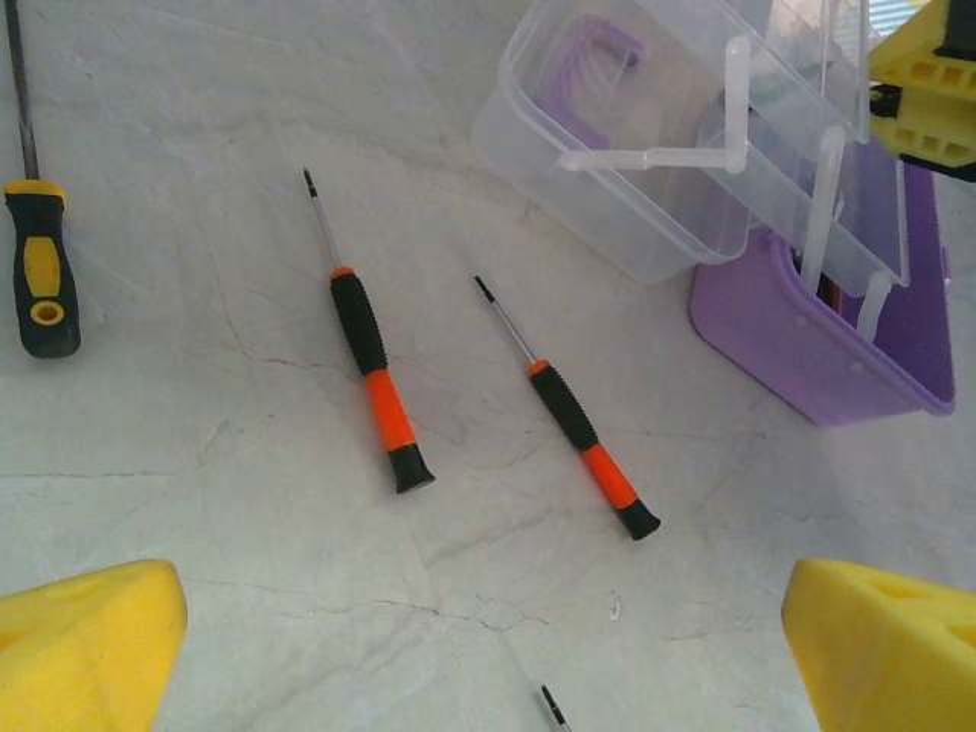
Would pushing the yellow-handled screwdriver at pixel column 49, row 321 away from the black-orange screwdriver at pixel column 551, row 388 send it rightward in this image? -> no
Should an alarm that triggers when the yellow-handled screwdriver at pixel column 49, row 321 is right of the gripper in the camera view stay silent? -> yes
